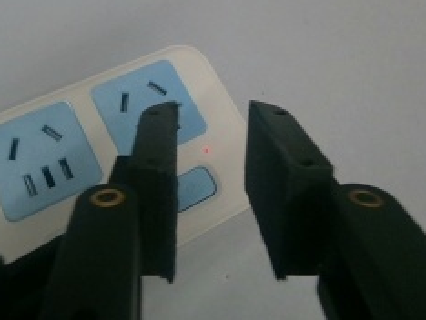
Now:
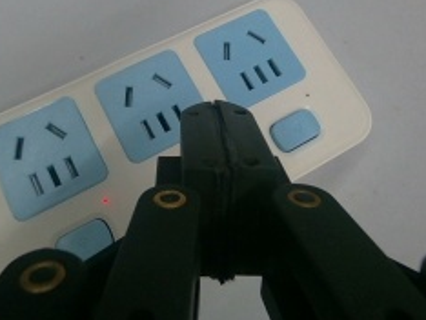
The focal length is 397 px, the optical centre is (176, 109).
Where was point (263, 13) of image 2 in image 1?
[166, 64]
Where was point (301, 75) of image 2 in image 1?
[201, 129]
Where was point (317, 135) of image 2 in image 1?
[214, 193]
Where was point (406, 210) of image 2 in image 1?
hidden
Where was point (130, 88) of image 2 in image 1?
[16, 139]
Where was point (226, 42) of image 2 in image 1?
[125, 93]
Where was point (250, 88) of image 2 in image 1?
hidden
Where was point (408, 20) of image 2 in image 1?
[326, 72]
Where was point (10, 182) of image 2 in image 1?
out of view
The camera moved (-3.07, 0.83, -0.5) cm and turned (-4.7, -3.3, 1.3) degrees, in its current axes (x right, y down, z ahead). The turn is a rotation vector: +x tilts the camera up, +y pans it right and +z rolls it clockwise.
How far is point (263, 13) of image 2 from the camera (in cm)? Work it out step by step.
Same point in image 1: (166, 64)
Lens distortion: small
Without the rotation = (166, 64) rotated by (4.7, 3.3, -1.3) degrees = (187, 31)
Shift in x = 187 - 263 = -76 px
Pixels from centre = 187 - 176 = 11 px
Depth = (focal length * move right - pixels from centre * move ahead) / shift = (397 * (-3.07) - 11 * (-0.5)) / (-76) = (-1218.79 - (-5.5)) / (-76) = -1213.29 / (-76) = 16.0 cm
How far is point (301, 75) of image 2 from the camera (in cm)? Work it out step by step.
Same point in image 1: (201, 129)
Lens distortion: small
Without the rotation = (201, 129) rotated by (4.7, 3.3, -1.3) degrees = (224, 96)
Shift in x = 224 - 301 = -77 px
Pixels from centre = 224 - 176 = 48 px
Depth = (focal length * move right - pixels from centre * move ahead) / shift = (397 * (-3.07) - 48 * (-0.5)) / (-77) = (-1218.79 - (-24)) / (-77) = -1194.79 / (-77) = 15.5 cm
